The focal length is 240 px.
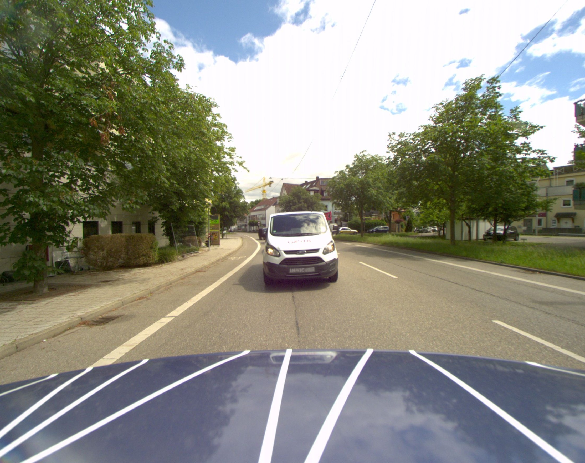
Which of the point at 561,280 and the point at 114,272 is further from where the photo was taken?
the point at 114,272

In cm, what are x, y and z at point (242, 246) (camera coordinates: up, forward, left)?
(-134, 2198, 466)

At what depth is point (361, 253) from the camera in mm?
13620

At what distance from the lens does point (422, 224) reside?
2394 centimetres

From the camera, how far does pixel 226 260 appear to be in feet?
43.7

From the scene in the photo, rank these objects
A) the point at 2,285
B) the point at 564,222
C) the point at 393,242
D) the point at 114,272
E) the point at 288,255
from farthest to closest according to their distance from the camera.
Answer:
the point at 564,222 > the point at 393,242 > the point at 114,272 > the point at 2,285 > the point at 288,255

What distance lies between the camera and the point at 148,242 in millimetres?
10053

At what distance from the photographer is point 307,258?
5.61 metres

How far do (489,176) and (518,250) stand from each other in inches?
138

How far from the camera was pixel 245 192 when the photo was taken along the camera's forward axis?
122 feet

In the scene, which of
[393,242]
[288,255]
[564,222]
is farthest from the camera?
[564,222]

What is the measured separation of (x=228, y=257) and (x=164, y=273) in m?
4.92

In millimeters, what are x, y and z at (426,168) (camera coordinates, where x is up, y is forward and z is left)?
(3203, 12182, -6786)

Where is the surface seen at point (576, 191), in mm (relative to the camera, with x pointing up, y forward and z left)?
(2726, 16521, -19340)

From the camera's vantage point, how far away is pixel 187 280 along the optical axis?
8.47 meters

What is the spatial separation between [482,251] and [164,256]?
15563mm

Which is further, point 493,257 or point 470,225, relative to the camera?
point 470,225

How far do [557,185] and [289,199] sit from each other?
40.8m

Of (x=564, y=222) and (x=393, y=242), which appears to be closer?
(x=393, y=242)

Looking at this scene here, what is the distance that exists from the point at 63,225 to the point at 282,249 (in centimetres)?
557

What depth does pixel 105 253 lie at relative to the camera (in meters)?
8.89

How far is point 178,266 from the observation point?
11361mm

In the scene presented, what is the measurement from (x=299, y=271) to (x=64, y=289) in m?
7.15
